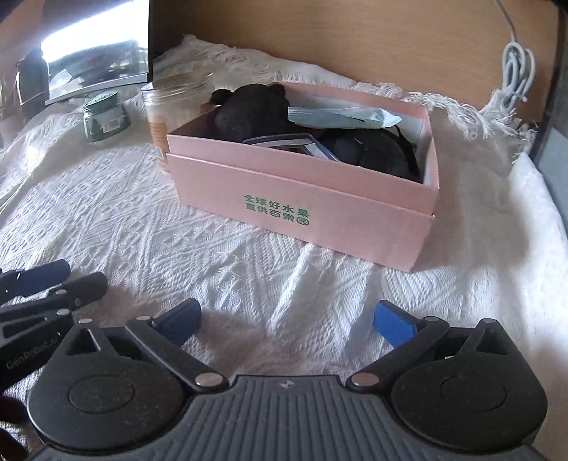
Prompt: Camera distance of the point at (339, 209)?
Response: Approximately 16.0 cm.

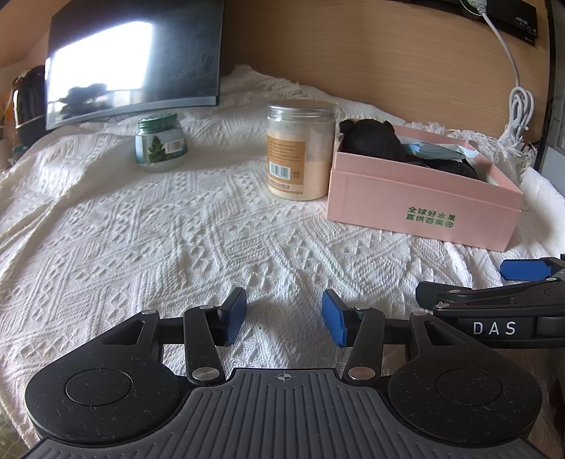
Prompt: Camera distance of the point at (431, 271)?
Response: Approximately 18.8 cm.

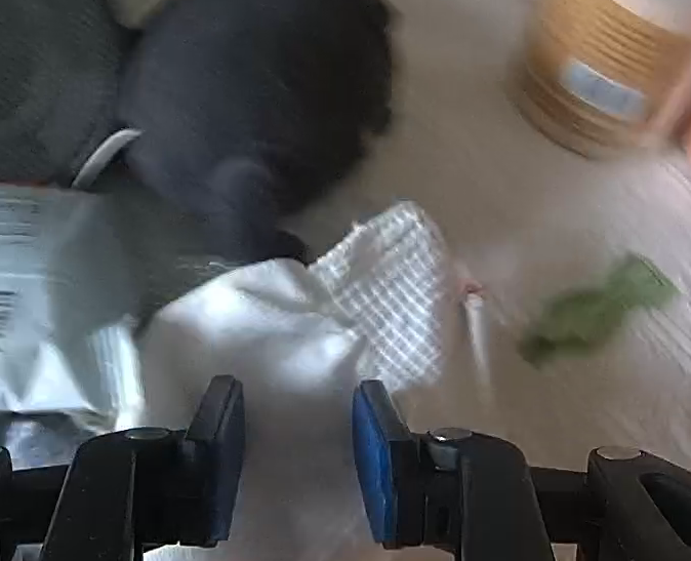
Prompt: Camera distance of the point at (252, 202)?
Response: Approximately 18.8 cm.

